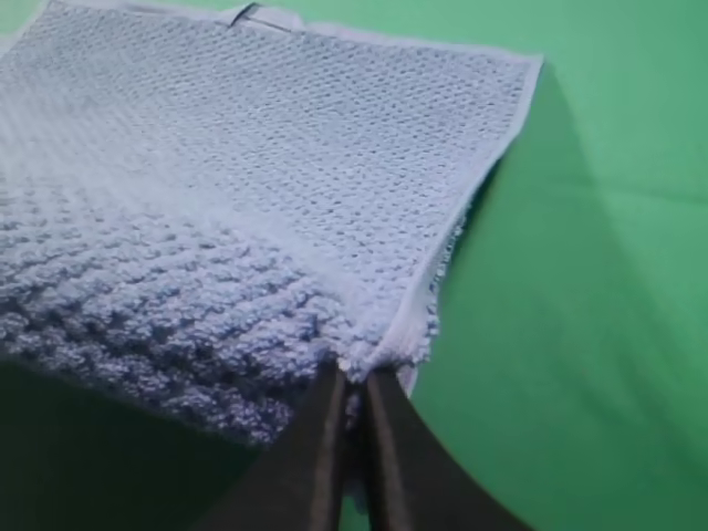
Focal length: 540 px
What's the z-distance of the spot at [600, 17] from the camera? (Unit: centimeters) Roughly 38.1cm.
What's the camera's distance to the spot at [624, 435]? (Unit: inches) Roughly 11.4in.
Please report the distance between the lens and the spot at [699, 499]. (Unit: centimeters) Roughly 27.5cm.
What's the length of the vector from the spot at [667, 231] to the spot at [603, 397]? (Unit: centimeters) Roughly 10.6cm.
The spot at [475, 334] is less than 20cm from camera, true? No.
